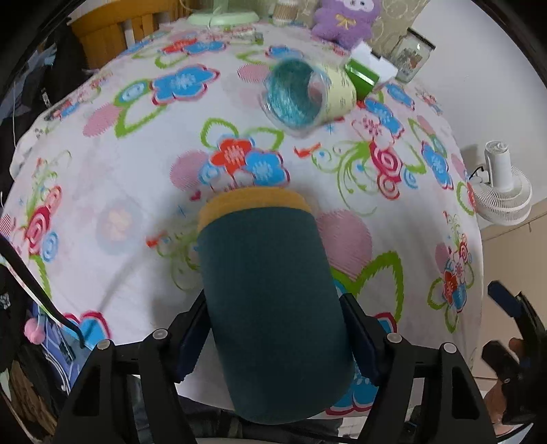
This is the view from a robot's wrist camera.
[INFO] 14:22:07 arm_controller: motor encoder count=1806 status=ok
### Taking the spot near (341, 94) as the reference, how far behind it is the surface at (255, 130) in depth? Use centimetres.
I'd say 3 centimetres.

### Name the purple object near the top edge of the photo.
It looks like a purple stuffed toy.

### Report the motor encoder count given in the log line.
1806

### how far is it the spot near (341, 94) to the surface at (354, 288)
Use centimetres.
About 16 centimetres, straight-line.

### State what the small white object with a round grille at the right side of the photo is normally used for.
Blowing air to cool

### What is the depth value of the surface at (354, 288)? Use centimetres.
I'd say 15 centimetres.

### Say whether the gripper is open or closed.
Open, around the dark bottle-like object

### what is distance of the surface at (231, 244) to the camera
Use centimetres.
8 centimetres, roughly.

